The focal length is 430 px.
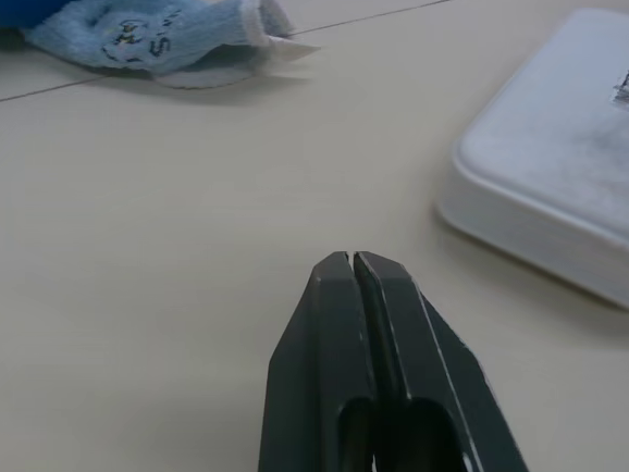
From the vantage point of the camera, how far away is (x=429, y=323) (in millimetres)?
67

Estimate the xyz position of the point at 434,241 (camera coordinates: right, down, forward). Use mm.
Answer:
(45, 2, 164)

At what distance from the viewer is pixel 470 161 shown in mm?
149

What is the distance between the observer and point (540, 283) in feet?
0.501

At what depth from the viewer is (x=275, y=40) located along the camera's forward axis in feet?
0.737

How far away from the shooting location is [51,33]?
250mm

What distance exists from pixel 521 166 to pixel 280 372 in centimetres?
12.0

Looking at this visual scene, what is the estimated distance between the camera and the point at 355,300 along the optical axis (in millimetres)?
70

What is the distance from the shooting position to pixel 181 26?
233 mm

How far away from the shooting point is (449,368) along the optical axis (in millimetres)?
61

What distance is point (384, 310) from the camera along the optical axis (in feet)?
0.222

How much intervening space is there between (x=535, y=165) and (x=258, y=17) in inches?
5.97

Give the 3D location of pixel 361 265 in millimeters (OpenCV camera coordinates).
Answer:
(9, 6, 82)

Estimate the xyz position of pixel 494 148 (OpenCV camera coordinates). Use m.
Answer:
(0.063, -0.031, 0.152)
